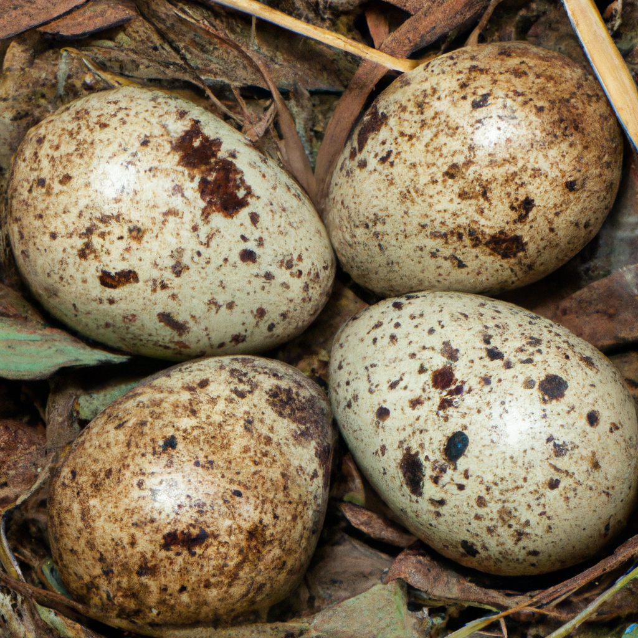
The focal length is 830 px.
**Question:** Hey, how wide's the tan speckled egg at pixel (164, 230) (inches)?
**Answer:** 1.0 in

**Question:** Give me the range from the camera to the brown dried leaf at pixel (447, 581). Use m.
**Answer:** I'd estimate 0.081 m.

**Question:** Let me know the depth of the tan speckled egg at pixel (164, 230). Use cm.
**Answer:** The camera is 7.9 cm from the tan speckled egg at pixel (164, 230).

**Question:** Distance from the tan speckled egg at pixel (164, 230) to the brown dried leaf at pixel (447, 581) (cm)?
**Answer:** Approximately 4.4 cm.

